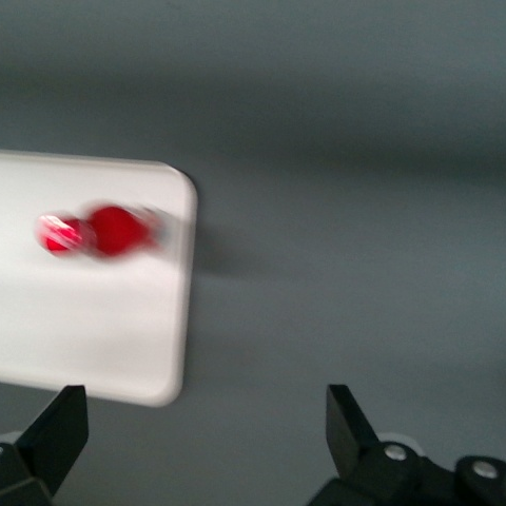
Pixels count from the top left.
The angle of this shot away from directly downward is 4°.
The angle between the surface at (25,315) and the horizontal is 1°.
